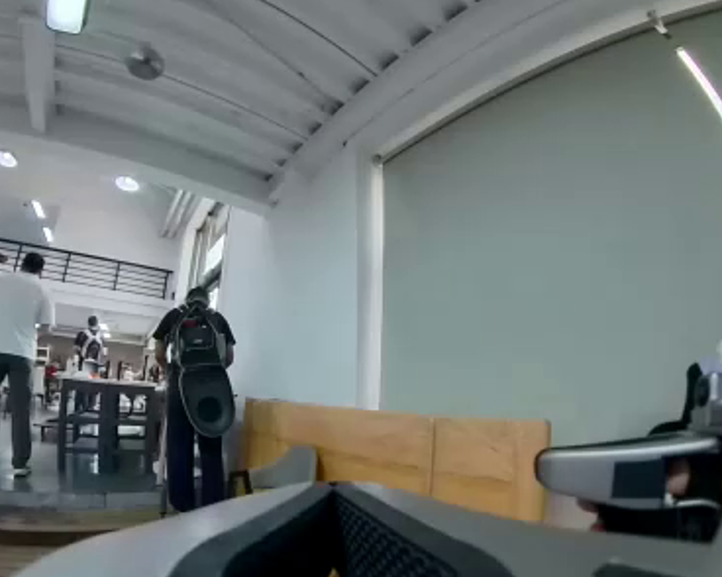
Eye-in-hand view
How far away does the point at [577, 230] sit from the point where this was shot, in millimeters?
1021 mm

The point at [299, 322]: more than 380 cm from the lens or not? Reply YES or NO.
NO

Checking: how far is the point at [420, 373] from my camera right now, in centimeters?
133.4 cm

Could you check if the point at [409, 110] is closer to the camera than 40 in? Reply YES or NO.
NO

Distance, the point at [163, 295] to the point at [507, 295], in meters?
7.067 m

